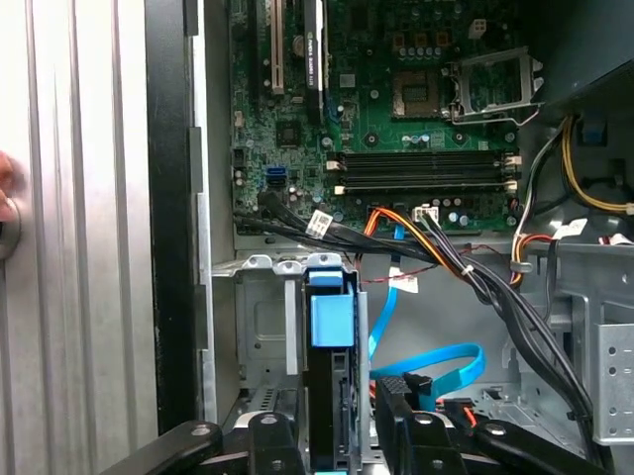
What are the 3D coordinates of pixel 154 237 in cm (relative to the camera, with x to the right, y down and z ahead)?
(-7.5, -0.2, 18.4)

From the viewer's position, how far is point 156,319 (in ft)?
0.607

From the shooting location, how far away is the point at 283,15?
0.332m

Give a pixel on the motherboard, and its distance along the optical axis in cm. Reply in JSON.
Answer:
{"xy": [396, 110], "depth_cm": 33.4}

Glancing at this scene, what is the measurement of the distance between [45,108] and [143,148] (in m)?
0.102

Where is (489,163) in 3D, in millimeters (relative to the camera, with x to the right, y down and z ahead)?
(146, -65, 327)

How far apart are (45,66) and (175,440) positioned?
1.324 feet

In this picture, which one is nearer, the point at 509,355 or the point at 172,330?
the point at 172,330

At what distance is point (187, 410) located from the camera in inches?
7.32

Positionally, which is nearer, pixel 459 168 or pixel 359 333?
pixel 359 333

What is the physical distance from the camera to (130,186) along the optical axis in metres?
0.361

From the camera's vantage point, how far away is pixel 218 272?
0.204m

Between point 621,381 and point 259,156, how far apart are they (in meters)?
0.286

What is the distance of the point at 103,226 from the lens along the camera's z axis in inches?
14.27

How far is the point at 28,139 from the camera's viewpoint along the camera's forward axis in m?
0.364

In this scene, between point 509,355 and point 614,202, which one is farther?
point 614,202

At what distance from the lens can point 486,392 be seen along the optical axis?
350mm

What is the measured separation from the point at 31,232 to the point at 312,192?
267 millimetres
